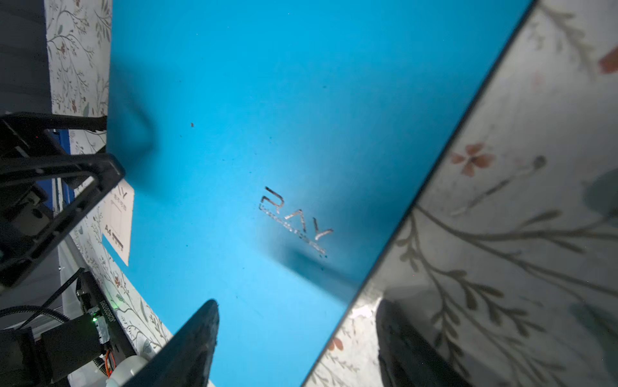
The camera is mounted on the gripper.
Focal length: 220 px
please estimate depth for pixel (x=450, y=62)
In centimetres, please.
7.2 cm
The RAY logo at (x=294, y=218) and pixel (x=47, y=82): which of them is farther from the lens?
pixel (x=47, y=82)
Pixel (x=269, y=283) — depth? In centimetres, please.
12.6 cm
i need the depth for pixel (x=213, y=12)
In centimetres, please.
11.6 cm
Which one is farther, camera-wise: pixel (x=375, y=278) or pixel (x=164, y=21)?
pixel (x=164, y=21)
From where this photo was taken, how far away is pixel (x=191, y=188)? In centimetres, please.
14.7 cm
